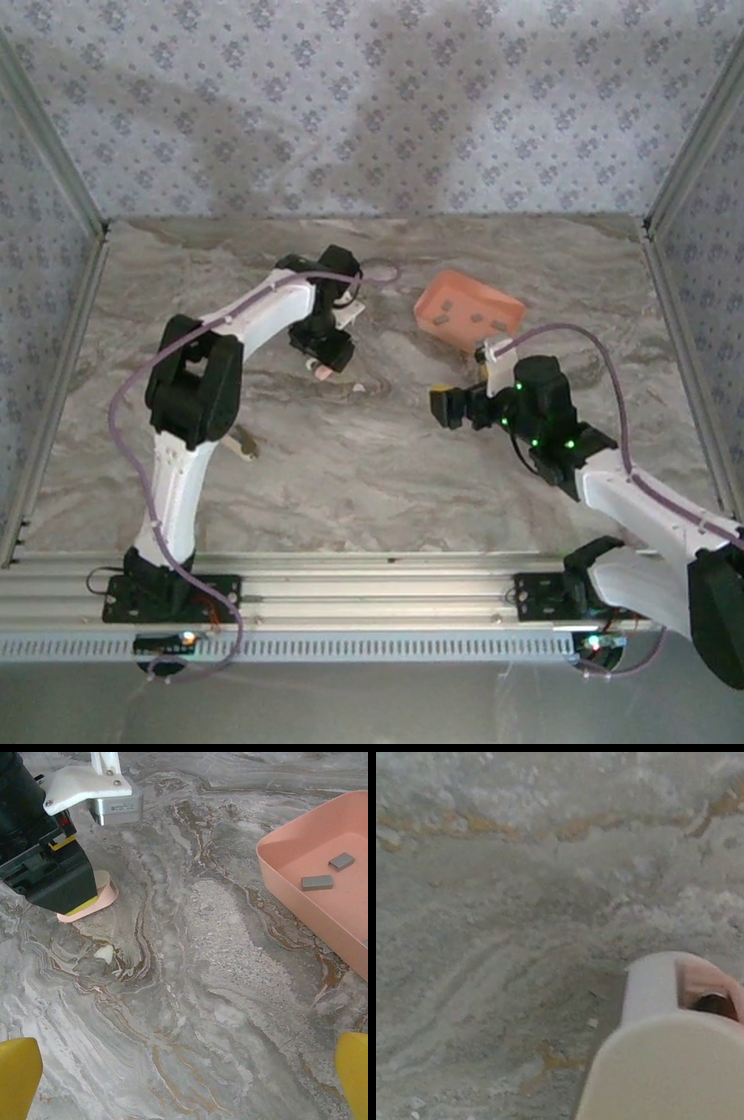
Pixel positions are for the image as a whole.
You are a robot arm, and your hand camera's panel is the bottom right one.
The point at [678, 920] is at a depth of 9.2 centimetres.
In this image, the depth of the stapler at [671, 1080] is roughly 7.2 centimetres.
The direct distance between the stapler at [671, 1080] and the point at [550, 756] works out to 5.6 centimetres.
